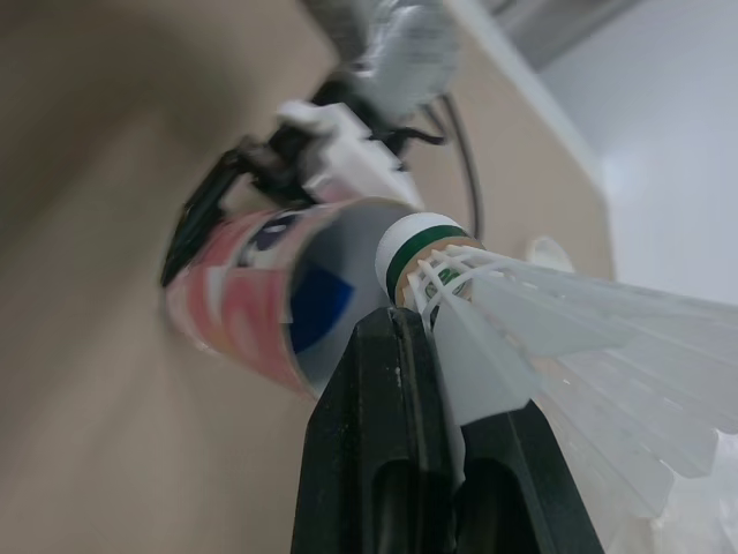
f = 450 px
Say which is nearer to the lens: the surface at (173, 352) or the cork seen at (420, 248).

the cork seen at (420, 248)

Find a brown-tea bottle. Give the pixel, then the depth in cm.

I can't answer that: there isn't a brown-tea bottle in the photo.

